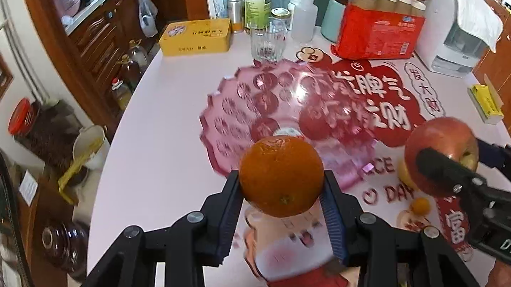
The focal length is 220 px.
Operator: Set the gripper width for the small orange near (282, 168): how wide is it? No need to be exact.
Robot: 4 centimetres.
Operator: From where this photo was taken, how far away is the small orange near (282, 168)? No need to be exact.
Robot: 10 centimetres.
